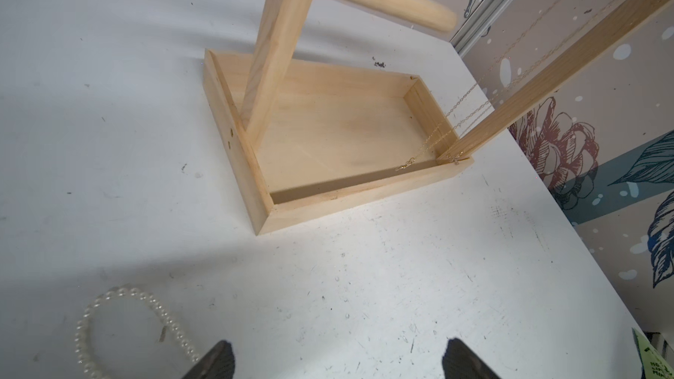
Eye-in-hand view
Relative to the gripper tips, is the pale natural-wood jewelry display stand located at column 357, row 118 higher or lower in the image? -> higher
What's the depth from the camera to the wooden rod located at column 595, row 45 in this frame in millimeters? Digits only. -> 218
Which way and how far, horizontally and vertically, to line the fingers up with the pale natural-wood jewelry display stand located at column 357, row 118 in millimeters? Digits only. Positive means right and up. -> 26, 37
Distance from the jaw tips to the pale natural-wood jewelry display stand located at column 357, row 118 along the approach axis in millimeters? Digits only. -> 276
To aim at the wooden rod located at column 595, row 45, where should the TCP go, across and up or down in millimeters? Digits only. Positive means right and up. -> 224, 107
